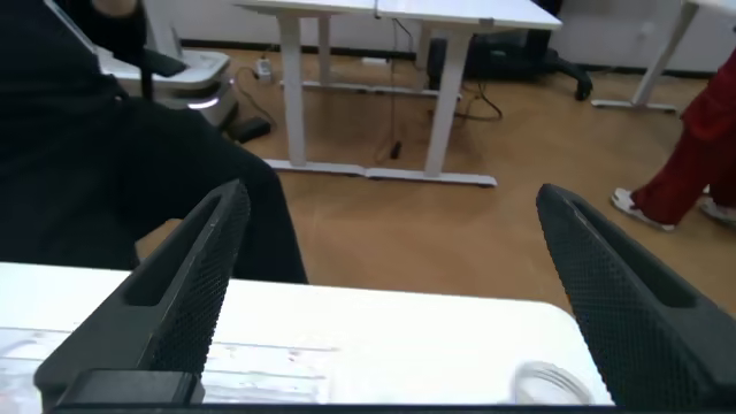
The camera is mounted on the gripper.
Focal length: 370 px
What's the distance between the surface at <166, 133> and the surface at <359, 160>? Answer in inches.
Roughly 44.1in in a straight line.

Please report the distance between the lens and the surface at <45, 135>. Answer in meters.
About 0.618m from the camera.

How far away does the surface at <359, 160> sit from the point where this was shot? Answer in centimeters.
Close to 180.3cm.

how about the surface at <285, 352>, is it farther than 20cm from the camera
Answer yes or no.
Yes.

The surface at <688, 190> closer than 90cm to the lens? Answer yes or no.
No.

